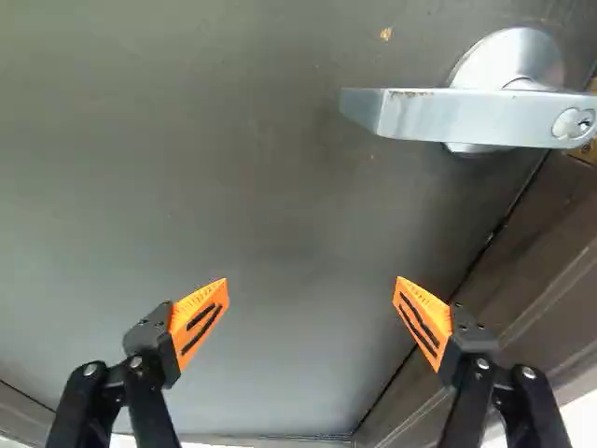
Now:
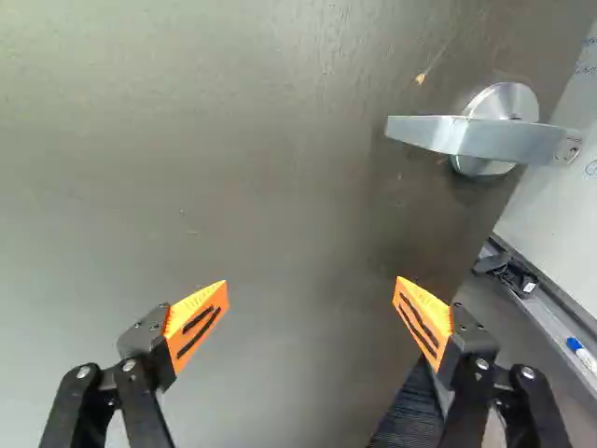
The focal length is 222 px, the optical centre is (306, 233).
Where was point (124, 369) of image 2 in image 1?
on the gripper
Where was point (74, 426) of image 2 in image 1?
on the gripper
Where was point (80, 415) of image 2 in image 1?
on the gripper
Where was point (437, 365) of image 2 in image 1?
on the gripper
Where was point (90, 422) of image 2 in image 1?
on the gripper
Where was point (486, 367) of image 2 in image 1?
on the gripper
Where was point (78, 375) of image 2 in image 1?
on the gripper
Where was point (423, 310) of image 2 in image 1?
on the gripper
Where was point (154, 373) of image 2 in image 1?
on the gripper
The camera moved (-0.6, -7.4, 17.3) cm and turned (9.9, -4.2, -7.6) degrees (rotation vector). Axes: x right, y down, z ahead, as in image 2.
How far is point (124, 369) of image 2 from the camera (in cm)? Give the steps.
In image 1: it moves with the camera, so can't triangulate
Depth ≈ 9.8 cm
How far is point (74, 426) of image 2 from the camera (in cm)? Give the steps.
In image 1: it moves with the camera, so can't triangulate
Depth ≈ 7.7 cm
